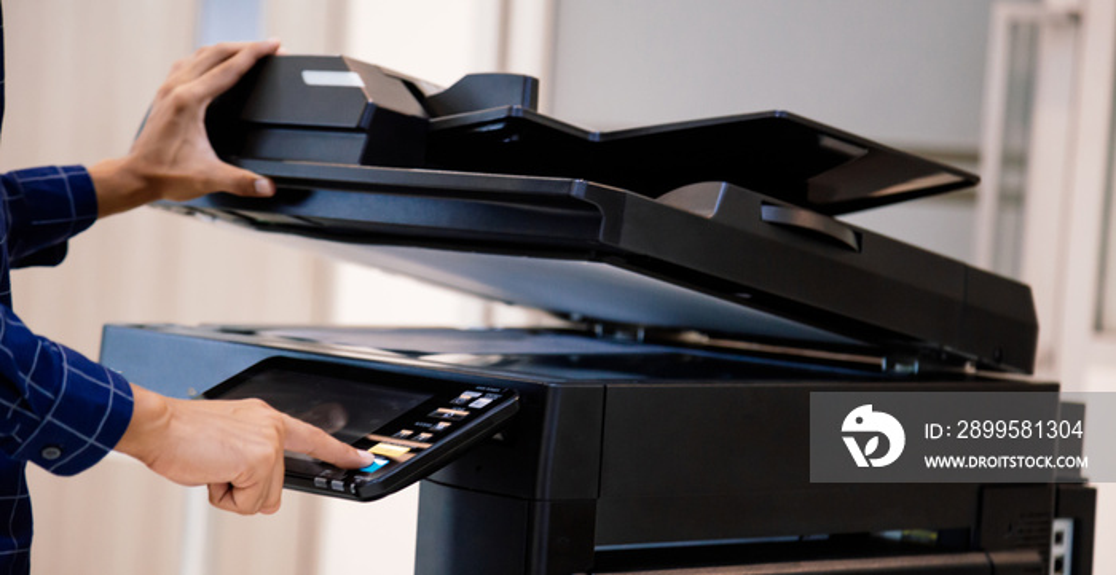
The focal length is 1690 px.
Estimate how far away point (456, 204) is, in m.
1.303
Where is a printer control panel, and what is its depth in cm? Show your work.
Pixel: (373, 418)
Opposite edges: (204, 395), (498, 430)
Size in the image = √((498 − 204)² + (430 − 395)²) = 296 px
Real size ≈ 21.7 cm
Distance = focal length × real size ÷ size in the image = 1690 × 21.7 ÷ 296 = 123.9 cm
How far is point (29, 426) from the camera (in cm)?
116.8
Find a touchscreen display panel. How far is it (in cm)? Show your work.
Pixel: (329, 400)
Opposite edges: (222, 394), (429, 398)
Size in the image = √((429 − 222)² + (398 − 394)²) = 207 px
Real size ≈ 15.9 cm
Distance = focal length × real size ÷ size in the image = 1690 × 15.9 ÷ 207 = 129.8 cm
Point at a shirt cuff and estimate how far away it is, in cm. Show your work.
Pixel: (82, 418)
Opposite edges: (50, 470), (110, 370)
Size in the image = √((110 − 50)² + (470 − 370)²) = 117 px
Real size ≈ 8.2 cm
Distance = focal length × real size ÷ size in the image = 1690 × 8.2 ÷ 117 = 118.4 cm
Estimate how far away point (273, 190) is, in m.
1.452
